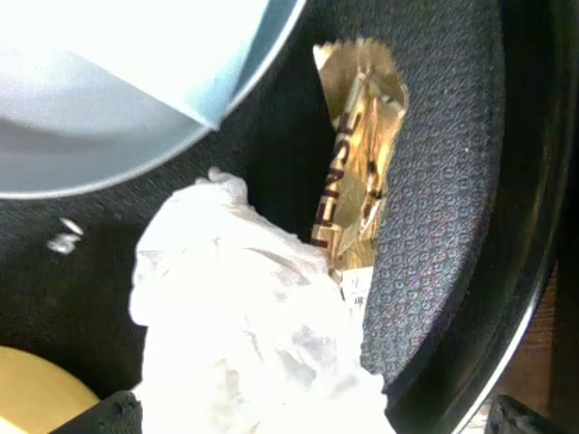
If the light-blue cup at pixel (49, 97) must end up exactly halfway across the photo, which way does it travel, right or left?
Right.
Looking through the wrist camera, on which side of the gripper would you not find the light-blue cup at pixel (49, 97): right or left?
Right.
